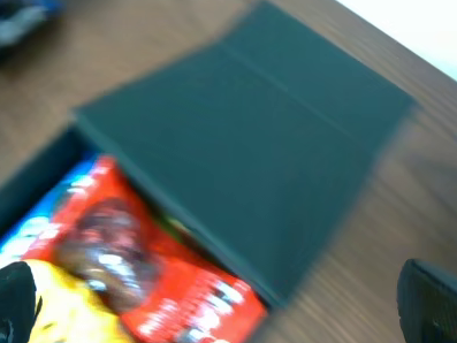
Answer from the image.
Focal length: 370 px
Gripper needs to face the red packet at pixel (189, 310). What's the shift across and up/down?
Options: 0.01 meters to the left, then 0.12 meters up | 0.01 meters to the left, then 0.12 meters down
0.01 meters to the left, then 0.12 meters down

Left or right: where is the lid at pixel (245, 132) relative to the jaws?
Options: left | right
right

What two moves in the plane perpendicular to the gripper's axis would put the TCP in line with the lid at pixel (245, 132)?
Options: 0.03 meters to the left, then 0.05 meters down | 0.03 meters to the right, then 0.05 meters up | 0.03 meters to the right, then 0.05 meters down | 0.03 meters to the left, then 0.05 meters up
0.03 meters to the right, then 0.05 meters down

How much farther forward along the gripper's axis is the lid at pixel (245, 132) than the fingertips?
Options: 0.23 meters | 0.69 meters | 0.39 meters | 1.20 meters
0.23 meters

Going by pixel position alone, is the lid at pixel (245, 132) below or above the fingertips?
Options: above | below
above

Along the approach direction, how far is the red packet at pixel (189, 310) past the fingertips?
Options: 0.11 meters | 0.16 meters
0.11 meters

